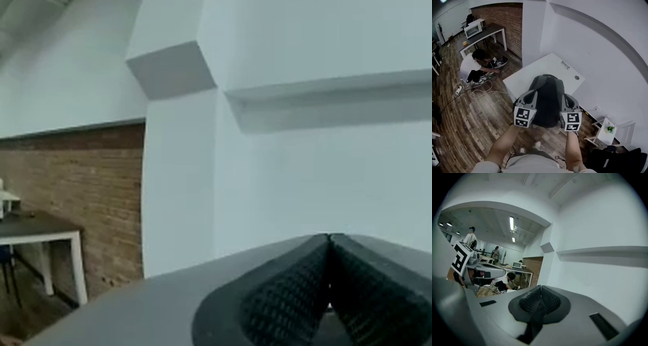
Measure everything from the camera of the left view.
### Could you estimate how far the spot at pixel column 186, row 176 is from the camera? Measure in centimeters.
It's 106.1 cm away.

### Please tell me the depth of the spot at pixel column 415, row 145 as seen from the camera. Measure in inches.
25.8 in.

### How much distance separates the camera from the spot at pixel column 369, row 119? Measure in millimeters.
Close to 759 mm.

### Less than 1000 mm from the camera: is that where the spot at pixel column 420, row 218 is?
yes

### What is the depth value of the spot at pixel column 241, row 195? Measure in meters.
It's about 1.095 m away.

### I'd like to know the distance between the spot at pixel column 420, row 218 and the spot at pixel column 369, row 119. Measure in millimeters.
It's about 427 mm.

